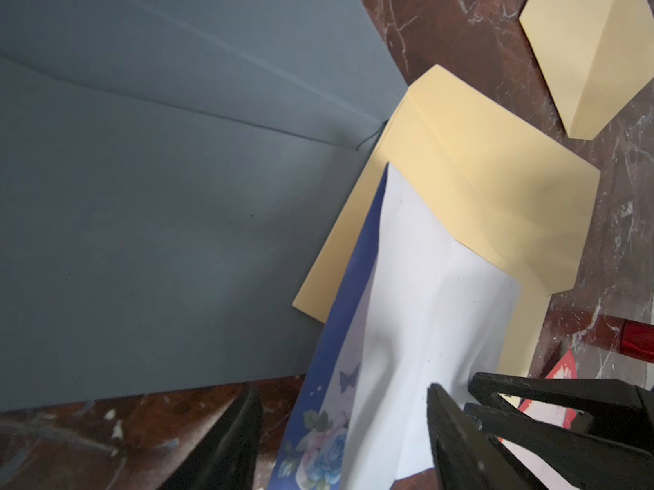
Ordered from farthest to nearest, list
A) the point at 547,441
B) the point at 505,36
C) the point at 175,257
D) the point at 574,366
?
1. the point at 574,366
2. the point at 505,36
3. the point at 547,441
4. the point at 175,257

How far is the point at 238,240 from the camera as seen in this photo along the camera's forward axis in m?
0.10

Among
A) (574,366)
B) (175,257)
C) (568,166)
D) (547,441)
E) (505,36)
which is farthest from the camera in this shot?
(574,366)

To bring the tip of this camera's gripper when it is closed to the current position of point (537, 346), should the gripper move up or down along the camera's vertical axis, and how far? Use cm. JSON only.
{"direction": "down", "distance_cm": 3.2}

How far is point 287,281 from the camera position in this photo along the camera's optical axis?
11.1 cm

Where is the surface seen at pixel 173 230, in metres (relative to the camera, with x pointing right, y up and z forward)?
(-0.048, 0.004, 0.091)

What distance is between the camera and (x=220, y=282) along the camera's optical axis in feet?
0.33

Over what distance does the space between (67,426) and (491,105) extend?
21.4 centimetres

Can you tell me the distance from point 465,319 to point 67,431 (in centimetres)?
18.3

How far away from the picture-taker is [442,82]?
0.14 metres

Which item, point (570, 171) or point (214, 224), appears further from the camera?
point (570, 171)

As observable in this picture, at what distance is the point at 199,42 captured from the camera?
0.296 feet

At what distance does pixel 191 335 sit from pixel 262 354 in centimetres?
2.7

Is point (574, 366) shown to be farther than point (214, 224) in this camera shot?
Yes

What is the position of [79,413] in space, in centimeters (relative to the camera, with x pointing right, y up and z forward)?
(-7.1, -4.6, 8.4)

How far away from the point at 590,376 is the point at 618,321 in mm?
99

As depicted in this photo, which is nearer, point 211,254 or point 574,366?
point 211,254

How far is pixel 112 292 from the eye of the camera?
8.5cm

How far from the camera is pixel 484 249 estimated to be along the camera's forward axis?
17.6 centimetres

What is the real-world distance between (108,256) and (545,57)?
0.961 feet

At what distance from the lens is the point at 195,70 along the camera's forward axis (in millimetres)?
90

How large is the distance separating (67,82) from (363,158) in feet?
0.32

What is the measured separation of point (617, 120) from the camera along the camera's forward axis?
295mm

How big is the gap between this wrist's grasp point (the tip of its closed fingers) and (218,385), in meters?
0.05

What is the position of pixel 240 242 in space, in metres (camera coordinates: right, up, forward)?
(-0.031, 0.001, 0.101)

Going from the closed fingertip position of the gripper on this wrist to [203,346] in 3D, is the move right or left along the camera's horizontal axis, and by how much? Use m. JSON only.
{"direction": "left", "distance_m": 0.049}

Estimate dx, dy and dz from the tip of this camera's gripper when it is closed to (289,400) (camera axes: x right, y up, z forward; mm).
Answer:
(-22, -11, 21)
